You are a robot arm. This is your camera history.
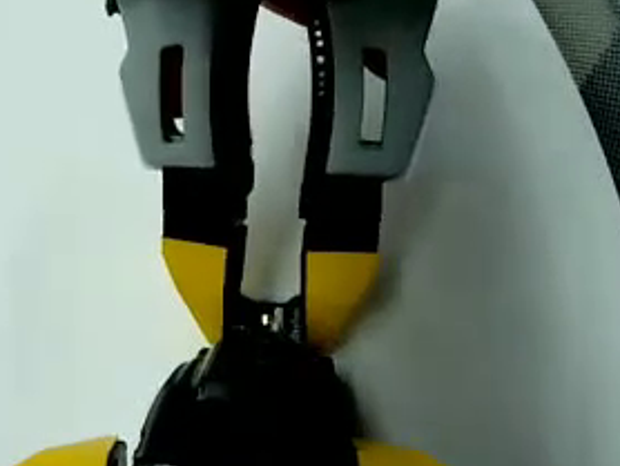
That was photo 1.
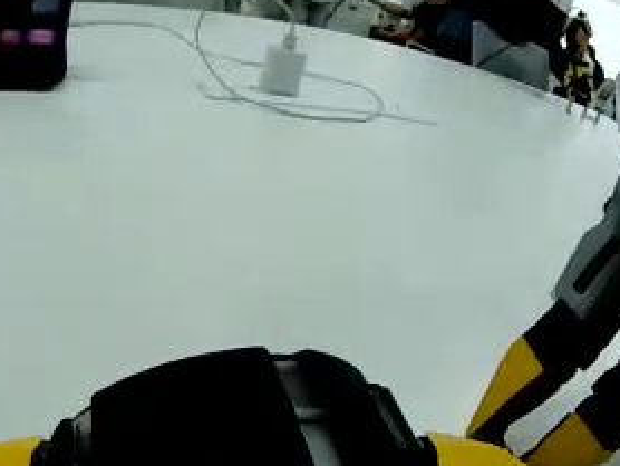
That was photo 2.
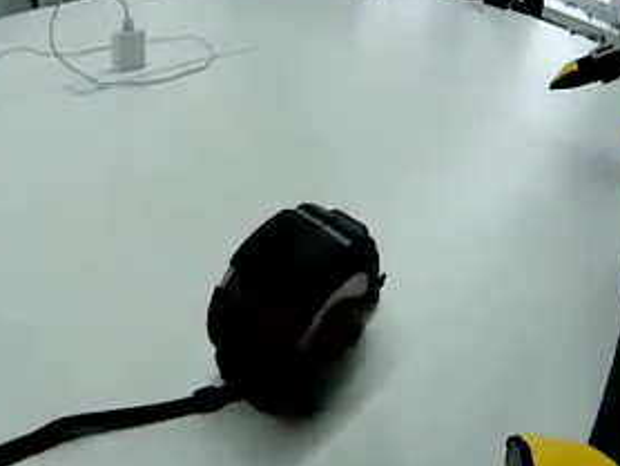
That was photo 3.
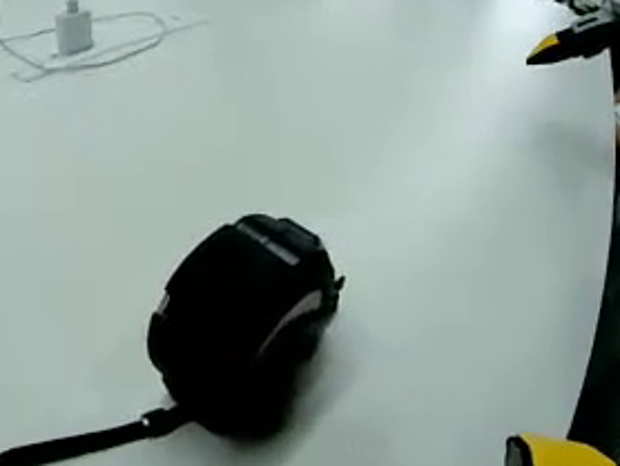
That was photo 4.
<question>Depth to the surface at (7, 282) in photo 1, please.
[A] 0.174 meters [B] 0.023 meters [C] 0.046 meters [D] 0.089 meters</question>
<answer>[A]</answer>
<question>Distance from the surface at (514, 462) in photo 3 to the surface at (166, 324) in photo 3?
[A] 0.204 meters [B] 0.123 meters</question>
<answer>[A]</answer>
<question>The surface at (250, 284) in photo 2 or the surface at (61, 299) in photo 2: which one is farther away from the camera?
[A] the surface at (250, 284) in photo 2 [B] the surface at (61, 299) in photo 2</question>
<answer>[A]</answer>
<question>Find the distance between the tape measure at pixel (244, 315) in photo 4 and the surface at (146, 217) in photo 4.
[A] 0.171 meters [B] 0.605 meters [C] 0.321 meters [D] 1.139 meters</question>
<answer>[A]</answer>
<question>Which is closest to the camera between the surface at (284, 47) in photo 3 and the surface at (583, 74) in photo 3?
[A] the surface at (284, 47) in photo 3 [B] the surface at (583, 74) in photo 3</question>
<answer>[B]</answer>
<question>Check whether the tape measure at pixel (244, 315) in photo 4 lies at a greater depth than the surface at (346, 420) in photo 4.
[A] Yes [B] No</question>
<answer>[B]</answer>
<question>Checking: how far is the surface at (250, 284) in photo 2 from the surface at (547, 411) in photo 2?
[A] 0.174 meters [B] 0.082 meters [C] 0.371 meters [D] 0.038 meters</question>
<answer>[A]</answer>
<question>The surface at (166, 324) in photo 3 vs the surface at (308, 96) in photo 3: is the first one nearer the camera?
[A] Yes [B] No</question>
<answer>[A]</answer>
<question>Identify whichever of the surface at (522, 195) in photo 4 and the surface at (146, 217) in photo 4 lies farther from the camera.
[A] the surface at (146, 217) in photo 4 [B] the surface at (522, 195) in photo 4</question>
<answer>[B]</answer>
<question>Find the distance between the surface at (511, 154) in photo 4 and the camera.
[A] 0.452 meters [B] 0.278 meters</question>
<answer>[A]</answer>
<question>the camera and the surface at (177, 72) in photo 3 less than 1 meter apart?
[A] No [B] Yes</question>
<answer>[B]</answer>
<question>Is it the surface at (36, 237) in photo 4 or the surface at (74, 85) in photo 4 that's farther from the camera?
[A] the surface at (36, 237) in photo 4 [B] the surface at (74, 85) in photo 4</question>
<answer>[B]</answer>
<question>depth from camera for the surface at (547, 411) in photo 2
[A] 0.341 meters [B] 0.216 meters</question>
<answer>[B]</answer>
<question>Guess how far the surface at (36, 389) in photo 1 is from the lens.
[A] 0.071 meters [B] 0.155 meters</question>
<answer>[B]</answer>
